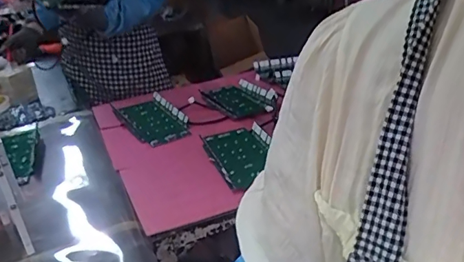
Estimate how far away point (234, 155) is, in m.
1.061
